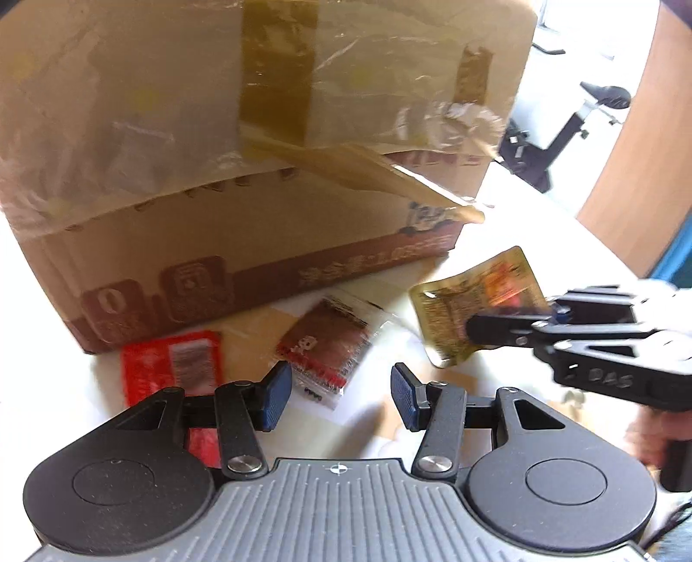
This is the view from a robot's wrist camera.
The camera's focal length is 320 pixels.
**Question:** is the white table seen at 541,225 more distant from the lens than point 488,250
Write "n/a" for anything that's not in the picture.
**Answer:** Yes

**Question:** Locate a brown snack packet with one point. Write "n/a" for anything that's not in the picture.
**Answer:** 331,342

